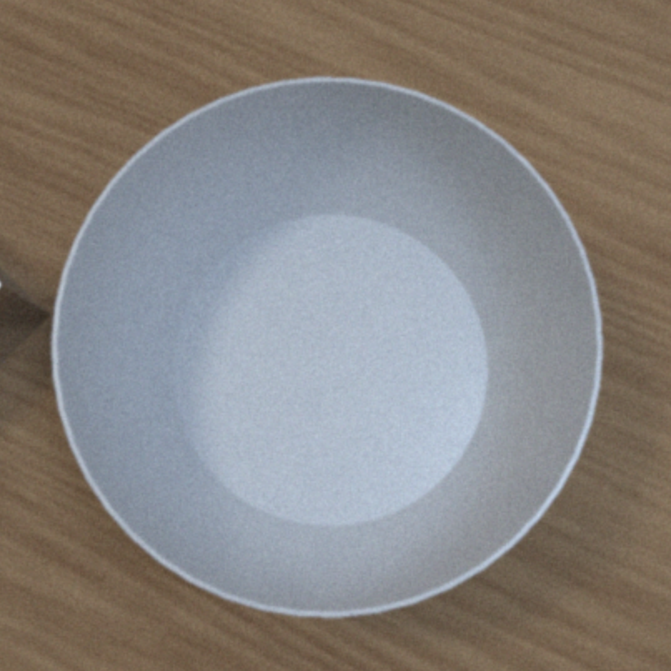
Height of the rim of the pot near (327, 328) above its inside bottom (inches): 2.9
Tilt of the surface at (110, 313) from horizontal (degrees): 74
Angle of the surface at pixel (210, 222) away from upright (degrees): 29
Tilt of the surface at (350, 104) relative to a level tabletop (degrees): 86
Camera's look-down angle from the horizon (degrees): 79
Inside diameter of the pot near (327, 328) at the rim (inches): 7.1
